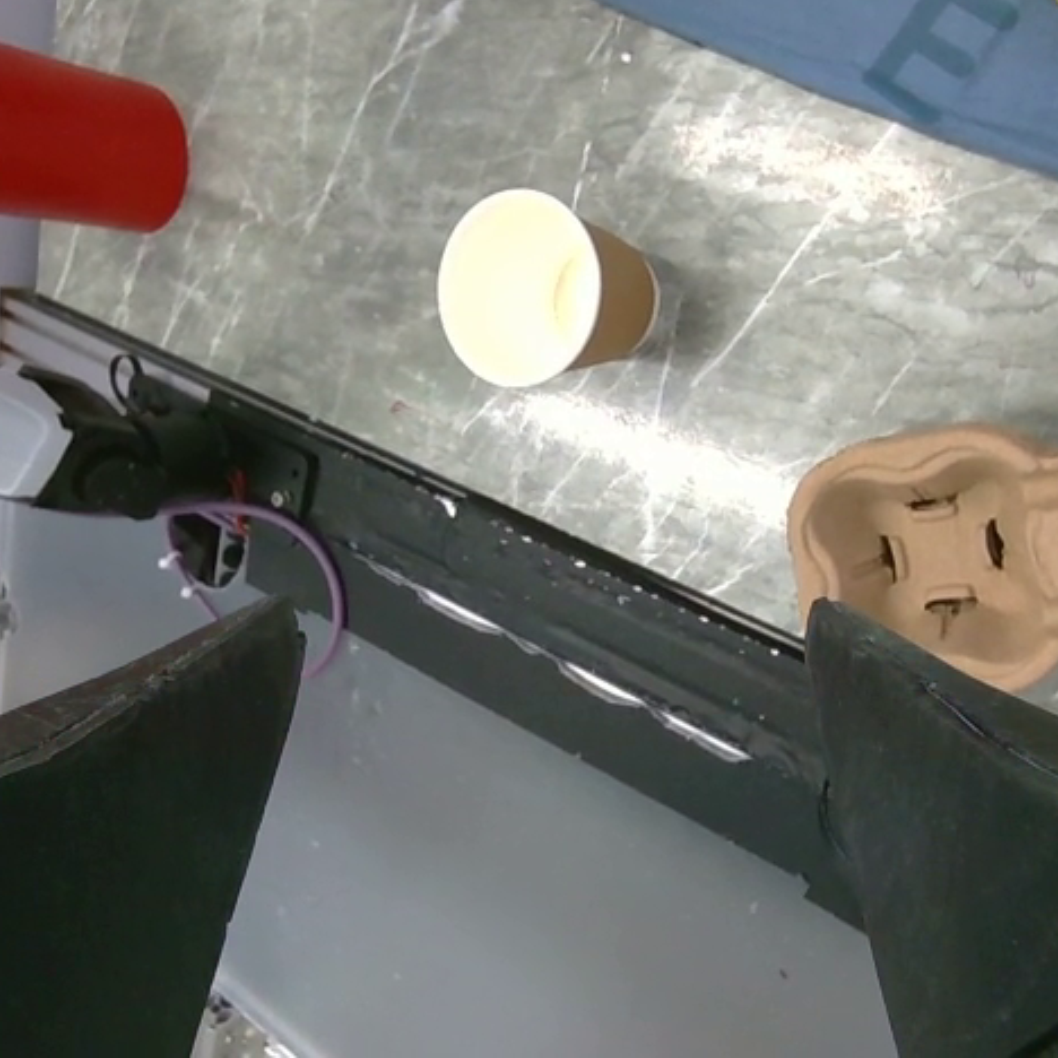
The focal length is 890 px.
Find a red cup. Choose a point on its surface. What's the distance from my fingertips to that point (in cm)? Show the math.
Where the fingertips would meet: at (548, 621), depth ≈ 14.9 cm
Red cup: at (57, 141), depth ≈ 55.8 cm
Ahead = object depth - fingertip depth = 55.8 - 14.9 = 40.9 cm
Right of the fingertips ≈ -32.6 cm
Down from the fingertips ≈ -25.3 cm
Distance = √(ahead² + right² + down²) = √(40.9² + (-32.6)² + (-25.3)²) = 58.1 cm
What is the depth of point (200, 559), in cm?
67.3
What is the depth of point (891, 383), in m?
0.42
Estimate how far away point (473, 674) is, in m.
0.56
